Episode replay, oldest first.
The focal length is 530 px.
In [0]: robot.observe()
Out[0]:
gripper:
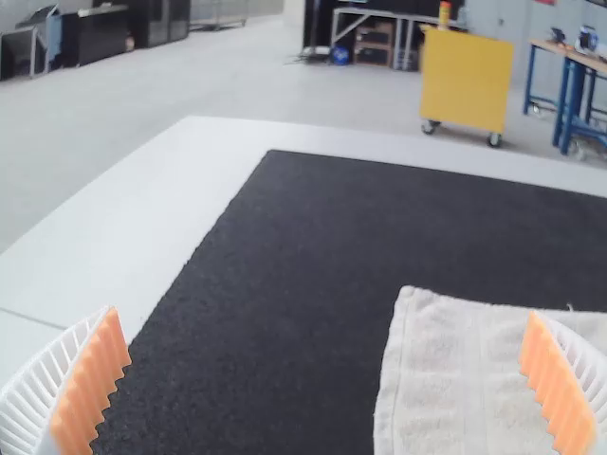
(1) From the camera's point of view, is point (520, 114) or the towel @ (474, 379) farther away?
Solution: Point (520, 114).
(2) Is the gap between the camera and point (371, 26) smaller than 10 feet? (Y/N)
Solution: N.
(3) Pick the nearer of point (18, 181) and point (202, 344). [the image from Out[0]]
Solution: Point (202, 344).
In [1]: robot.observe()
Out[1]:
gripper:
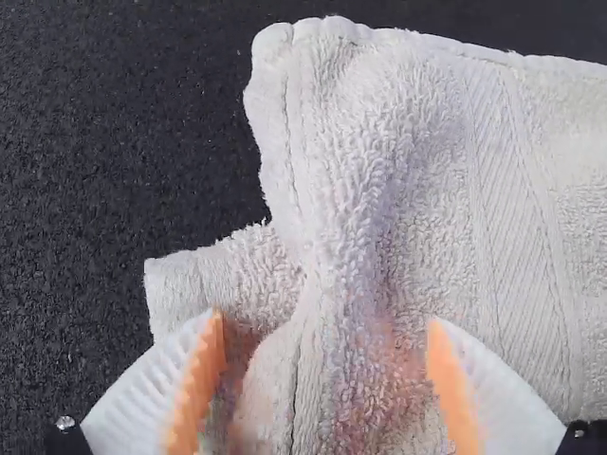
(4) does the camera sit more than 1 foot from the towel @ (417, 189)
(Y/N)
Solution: N.
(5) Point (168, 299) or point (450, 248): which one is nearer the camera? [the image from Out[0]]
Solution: Point (168, 299).
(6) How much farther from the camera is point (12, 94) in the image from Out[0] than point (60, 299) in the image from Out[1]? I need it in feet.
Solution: 15 feet.
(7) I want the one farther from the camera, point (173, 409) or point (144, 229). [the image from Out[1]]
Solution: Point (144, 229).
